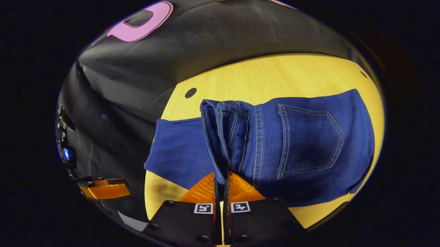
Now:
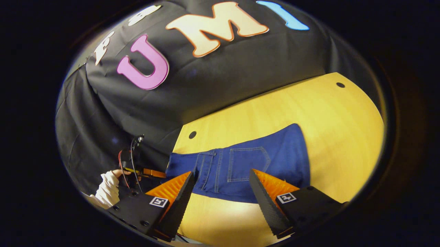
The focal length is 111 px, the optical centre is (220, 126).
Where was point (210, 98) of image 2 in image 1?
[223, 45]
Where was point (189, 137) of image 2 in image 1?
[186, 96]
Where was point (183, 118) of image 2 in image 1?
[179, 75]
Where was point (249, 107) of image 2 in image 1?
[278, 62]
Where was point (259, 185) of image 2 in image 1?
on the gripper
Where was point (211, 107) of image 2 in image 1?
[222, 57]
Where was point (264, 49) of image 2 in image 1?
out of view
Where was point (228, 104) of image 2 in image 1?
[246, 56]
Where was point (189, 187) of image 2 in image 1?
on the gripper
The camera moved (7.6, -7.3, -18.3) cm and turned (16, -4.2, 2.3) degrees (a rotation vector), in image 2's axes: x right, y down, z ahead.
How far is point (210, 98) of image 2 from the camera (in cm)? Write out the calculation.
Same point in image 1: (223, 45)
Lens distortion: too large to triangulate
Depth ≈ 56.0 cm
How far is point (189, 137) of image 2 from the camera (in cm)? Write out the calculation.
Same point in image 1: (186, 96)
Lens distortion: too large to triangulate
Depth ≈ 61.8 cm
